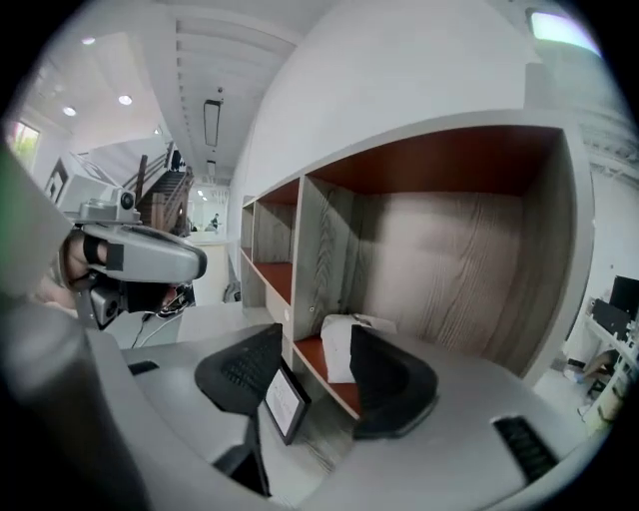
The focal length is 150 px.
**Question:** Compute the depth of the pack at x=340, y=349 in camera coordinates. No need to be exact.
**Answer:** 18 cm

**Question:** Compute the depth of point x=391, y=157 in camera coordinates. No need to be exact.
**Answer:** 12 cm

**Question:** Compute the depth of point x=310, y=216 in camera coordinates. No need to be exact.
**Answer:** 22 cm

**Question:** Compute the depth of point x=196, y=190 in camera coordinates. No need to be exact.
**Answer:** 415 cm

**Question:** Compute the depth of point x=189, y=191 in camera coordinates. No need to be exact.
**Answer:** 319 cm

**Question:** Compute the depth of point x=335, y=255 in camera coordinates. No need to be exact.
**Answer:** 26 cm

